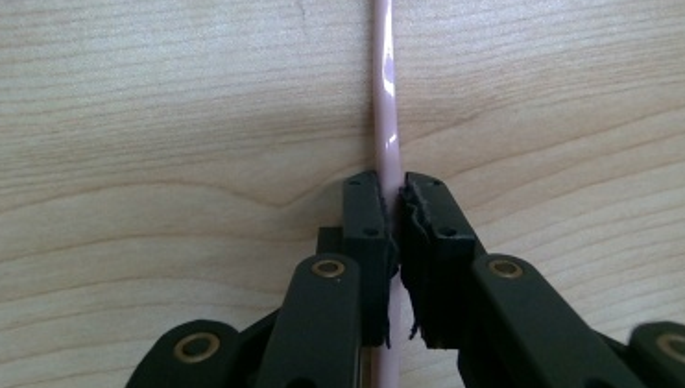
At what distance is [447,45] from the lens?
10.5 cm

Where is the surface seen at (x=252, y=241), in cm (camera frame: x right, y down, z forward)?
(-2.4, 1.3, 10.9)

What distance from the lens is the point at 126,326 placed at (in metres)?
0.11

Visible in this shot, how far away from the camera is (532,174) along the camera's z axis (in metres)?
0.11

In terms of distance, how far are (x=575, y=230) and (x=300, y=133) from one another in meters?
0.09

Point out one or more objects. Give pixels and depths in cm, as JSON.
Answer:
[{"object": "pink handle", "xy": [384, 119], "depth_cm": 10.5}]

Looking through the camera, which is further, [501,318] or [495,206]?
[495,206]

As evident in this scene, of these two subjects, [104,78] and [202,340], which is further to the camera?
[104,78]

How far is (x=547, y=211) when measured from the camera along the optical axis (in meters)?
0.12

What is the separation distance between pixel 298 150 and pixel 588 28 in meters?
0.09

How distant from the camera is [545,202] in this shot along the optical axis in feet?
0.38

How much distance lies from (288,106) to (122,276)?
6.3cm

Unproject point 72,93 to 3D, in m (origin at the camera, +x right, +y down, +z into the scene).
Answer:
(-0.065, -0.024, 0.098)

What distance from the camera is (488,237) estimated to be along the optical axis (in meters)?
0.12

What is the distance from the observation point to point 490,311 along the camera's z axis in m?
0.06

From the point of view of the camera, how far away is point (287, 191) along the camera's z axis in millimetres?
107

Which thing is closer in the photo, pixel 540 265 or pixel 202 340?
pixel 202 340
